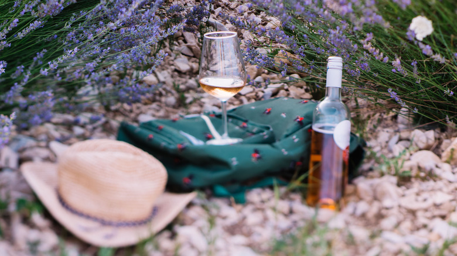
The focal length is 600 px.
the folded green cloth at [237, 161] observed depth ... 119.0 cm
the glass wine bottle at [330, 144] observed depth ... 118.0 cm
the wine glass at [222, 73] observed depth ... 130.6 cm
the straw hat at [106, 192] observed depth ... 102.6 cm
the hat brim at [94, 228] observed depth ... 101.8 cm
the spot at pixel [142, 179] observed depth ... 106.4 cm
